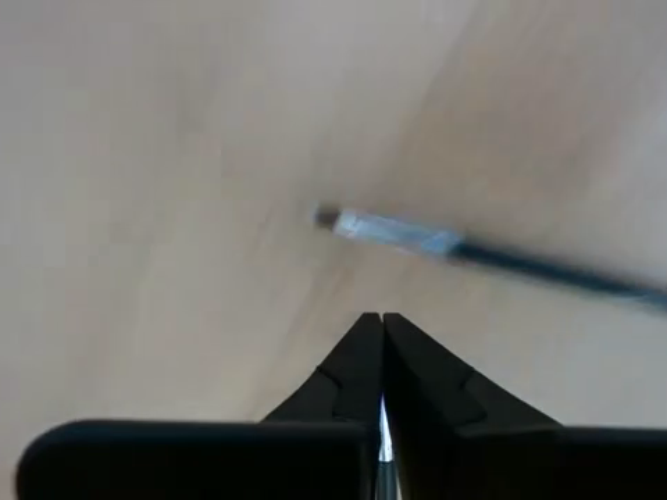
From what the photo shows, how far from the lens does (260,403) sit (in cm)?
14.5

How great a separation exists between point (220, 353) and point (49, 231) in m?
0.06

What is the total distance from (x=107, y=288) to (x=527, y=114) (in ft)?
0.42

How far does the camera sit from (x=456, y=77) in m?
0.11

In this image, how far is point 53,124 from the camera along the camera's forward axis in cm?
12.3

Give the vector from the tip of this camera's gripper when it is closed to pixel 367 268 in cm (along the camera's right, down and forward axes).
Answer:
(-0.1, -1.5, 1.7)

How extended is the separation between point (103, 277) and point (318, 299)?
0.07 m

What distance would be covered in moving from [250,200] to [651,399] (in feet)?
0.43

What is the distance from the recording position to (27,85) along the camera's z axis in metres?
0.12

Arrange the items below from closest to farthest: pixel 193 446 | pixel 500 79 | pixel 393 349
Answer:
pixel 193 446, pixel 393 349, pixel 500 79

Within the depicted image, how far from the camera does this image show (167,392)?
0.484 ft

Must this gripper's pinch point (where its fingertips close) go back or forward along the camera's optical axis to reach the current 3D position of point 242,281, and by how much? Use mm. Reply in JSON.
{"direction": "forward", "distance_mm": 23}

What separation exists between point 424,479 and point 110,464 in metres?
0.05

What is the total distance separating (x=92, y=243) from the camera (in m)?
0.13

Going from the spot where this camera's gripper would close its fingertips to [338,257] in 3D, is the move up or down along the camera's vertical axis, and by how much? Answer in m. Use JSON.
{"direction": "up", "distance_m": 0.018}

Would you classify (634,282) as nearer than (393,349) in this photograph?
No

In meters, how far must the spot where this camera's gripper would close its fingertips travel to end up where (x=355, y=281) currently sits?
0.02

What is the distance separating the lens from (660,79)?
0.342 ft

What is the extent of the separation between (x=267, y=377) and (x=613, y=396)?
0.10 m

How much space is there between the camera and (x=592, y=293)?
12.2 cm

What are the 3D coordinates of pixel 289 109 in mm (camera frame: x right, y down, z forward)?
(-11, -36, 115)

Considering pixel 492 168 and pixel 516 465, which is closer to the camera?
pixel 516 465

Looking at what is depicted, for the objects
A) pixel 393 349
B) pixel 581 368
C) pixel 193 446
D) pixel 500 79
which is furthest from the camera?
pixel 581 368

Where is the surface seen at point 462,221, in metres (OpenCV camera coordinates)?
(0.034, -0.008, 0.120)

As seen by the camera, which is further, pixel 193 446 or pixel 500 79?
pixel 500 79

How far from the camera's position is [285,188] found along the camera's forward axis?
12.2cm

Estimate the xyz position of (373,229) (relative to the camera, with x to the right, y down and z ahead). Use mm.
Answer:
(11, -5, 123)
